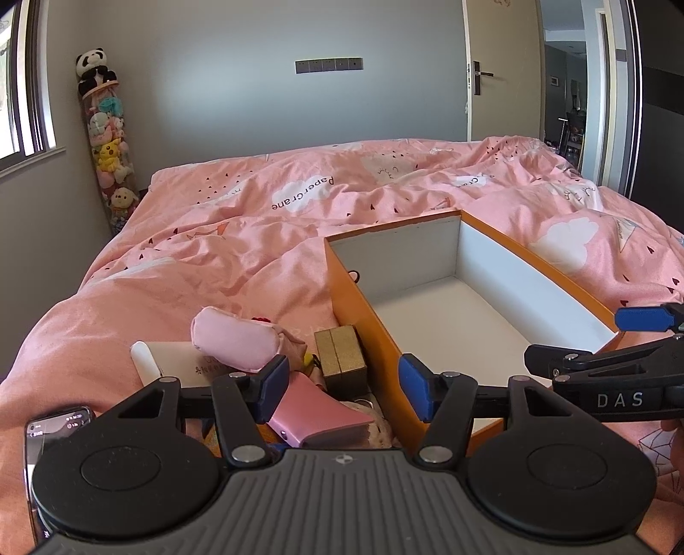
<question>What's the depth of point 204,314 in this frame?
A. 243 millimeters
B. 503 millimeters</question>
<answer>A.</answer>
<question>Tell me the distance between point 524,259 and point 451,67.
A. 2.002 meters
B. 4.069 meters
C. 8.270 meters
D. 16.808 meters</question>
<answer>A.</answer>
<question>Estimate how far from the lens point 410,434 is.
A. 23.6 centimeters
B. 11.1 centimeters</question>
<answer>A.</answer>
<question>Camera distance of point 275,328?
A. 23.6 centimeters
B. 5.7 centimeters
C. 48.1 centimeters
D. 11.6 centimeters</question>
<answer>A.</answer>
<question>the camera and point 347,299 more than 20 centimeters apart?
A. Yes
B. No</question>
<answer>A.</answer>
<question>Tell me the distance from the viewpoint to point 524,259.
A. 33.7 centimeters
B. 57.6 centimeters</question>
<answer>A.</answer>
